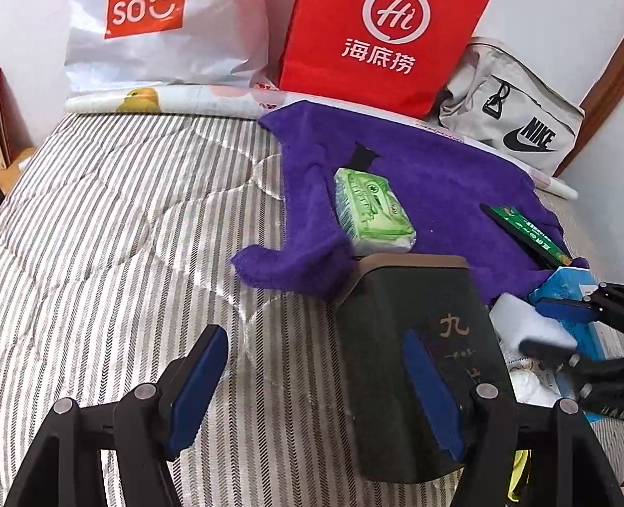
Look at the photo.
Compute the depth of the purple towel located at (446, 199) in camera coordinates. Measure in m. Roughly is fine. 0.32 meters.
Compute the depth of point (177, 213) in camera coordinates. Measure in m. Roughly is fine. 0.22 meters.
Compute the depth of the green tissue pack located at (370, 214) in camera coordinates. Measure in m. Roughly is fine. 0.22 meters.
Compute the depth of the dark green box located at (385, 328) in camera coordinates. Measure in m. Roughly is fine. 0.14 meters.
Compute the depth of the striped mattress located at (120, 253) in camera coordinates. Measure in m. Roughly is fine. 0.19 meters.
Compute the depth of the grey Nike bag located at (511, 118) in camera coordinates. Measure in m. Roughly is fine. 0.37 meters.
